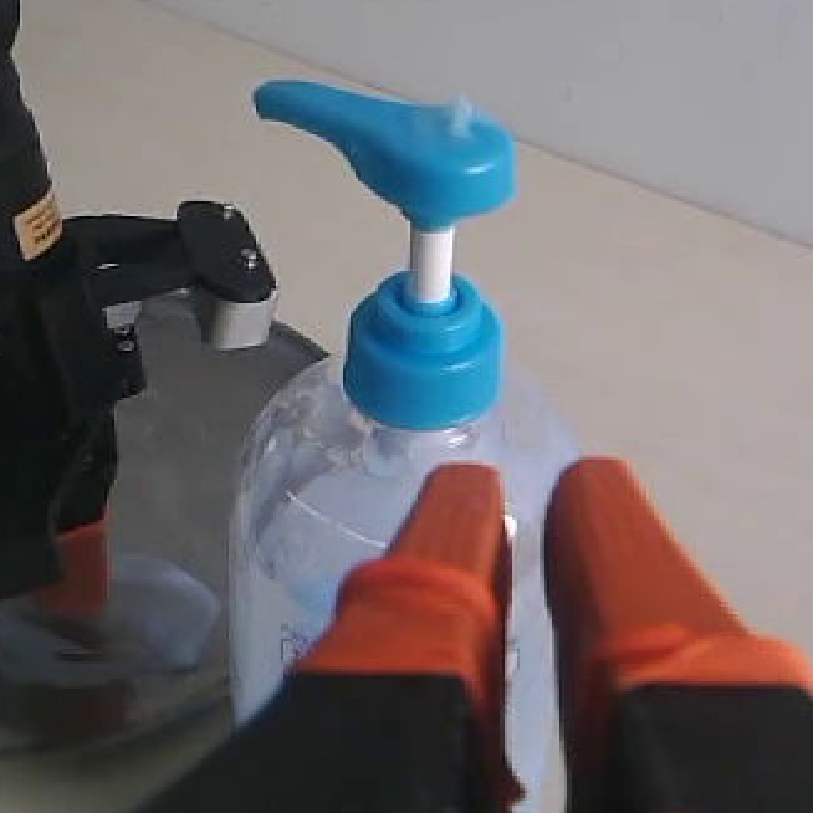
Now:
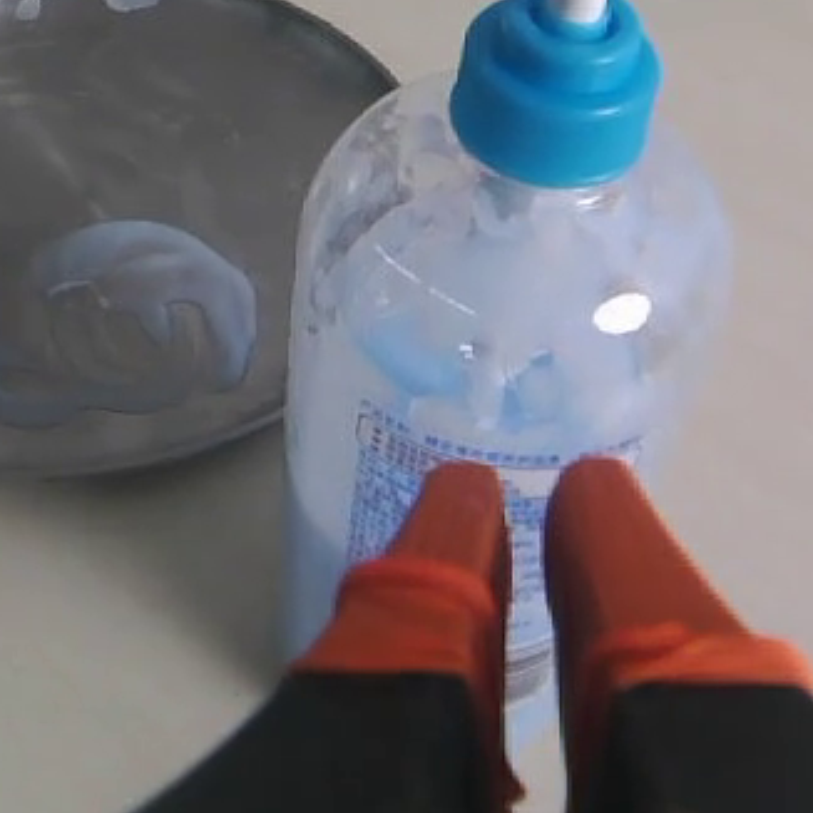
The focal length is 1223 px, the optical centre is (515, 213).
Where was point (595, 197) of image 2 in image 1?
[461, 436]
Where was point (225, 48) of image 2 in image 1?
[193, 355]
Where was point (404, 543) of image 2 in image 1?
on the gripper
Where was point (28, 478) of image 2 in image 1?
[7, 761]
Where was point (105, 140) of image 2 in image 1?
hidden
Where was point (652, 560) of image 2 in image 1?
on the gripper
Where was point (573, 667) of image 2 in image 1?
on the gripper
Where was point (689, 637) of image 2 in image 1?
on the gripper
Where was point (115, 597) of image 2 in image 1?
out of view
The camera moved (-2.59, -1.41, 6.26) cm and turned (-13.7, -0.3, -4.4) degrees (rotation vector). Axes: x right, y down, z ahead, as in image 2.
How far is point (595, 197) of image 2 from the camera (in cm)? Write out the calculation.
In image 1: (461, 436)
Lens distortion: small
Without the rotation = (461, 436) rotated by (13.7, 0.3, 4.4) degrees = (463, 137)
Parallax in x = 463 - 595 = -132 px
Pixels from centre = 463 - 515 = -52 px
Depth = (focal length * move right - pixels from centre * move ahead) / parallax = (1223 * (-2.59) - (-52) * 6.26) / (-132) = (-3167.57 - (-325.52)) / (-132) = -2842.05 / (-132) = 21.5 cm
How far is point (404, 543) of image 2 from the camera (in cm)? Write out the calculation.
In image 1: it moves with the camera, so can't triangulate
Estimated depth ≈ 9.9 cm
